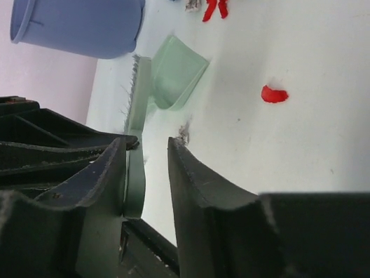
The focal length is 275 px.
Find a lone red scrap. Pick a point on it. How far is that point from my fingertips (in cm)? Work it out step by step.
Where the fingertips would meet: pixel (146, 142), depth: about 14.9 cm
Lone red scrap: pixel (274, 93), depth: about 37.4 cm
Forward = object depth - fingertip depth = 37.4 - 14.9 = 22.5 cm
Right of the fingertips: about 17.3 cm
Down from the fingertips: about -4.1 cm
Total distance = sqrt(forward^2 + right^2 + down^2) = sqrt(22.5^2 + 17.3^2 + (-4.1)^2) = 28.7 cm
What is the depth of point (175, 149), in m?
0.120
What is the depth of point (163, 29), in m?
0.619
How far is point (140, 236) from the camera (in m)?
0.581
